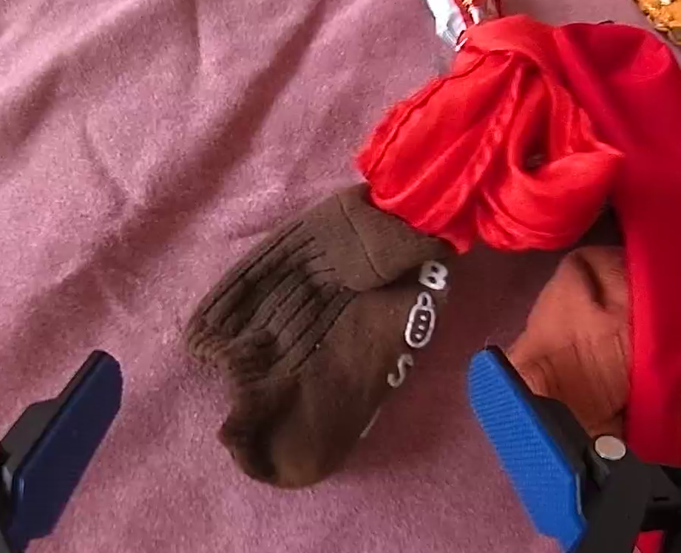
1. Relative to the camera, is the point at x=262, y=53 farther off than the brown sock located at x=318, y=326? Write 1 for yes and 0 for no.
1
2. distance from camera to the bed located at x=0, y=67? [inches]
5.3 in.
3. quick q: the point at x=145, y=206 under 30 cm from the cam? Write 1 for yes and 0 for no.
1
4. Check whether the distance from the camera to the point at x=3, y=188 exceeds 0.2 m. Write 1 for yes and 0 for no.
0
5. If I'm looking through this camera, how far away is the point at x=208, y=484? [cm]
12.8 cm.
